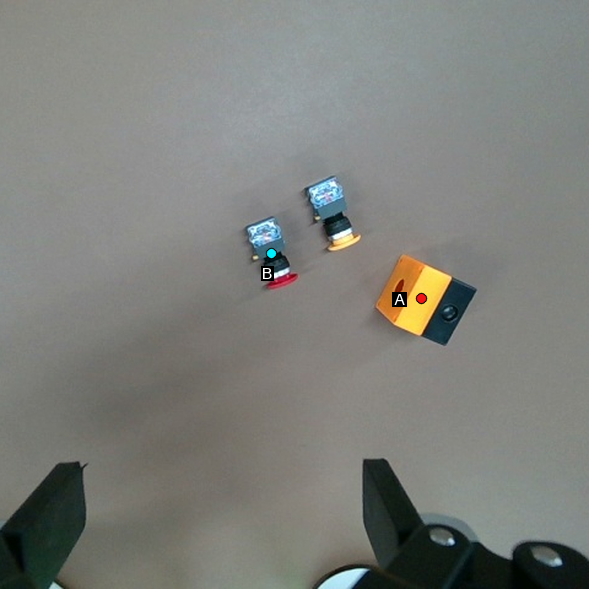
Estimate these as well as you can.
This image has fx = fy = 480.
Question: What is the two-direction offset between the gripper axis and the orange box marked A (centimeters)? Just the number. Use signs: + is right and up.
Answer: (19.1, 1.8)

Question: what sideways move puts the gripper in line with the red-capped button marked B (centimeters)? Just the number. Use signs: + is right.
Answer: 3.4

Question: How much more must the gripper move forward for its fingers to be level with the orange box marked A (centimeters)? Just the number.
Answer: 34.0

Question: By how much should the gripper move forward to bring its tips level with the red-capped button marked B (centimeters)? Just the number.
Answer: 37.5

